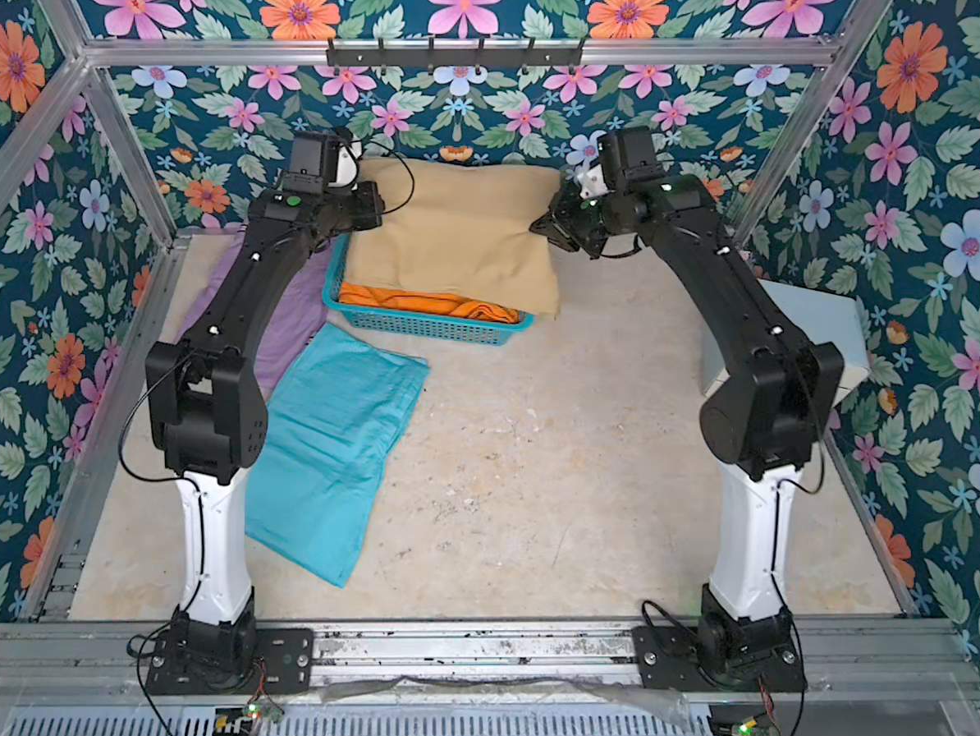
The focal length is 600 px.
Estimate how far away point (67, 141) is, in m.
0.957
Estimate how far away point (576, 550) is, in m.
0.842
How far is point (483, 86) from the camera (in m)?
1.024
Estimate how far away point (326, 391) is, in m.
0.982
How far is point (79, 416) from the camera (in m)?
0.982
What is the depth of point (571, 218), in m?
0.809
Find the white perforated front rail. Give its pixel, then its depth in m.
(390, 726), 0.713 m
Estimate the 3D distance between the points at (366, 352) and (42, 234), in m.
0.523
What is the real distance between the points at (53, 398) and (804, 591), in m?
1.110
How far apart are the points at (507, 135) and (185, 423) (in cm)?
76.9
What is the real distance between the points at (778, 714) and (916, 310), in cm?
55.9
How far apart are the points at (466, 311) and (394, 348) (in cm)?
14.6
